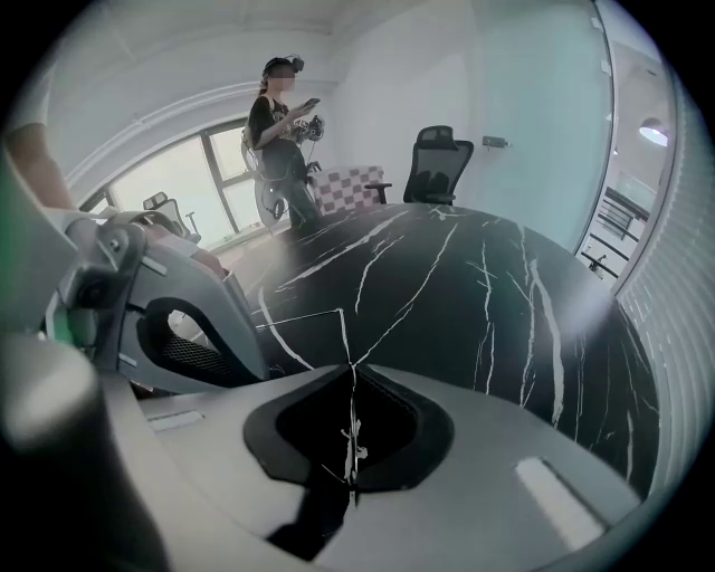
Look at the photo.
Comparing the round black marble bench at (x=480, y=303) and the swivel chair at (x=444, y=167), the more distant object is the swivel chair.
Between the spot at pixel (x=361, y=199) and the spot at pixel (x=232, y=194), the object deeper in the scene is the spot at pixel (x=232, y=194).
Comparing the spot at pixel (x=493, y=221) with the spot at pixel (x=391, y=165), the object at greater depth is the spot at pixel (x=391, y=165).
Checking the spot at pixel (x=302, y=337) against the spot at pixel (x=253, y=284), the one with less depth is the spot at pixel (x=302, y=337).
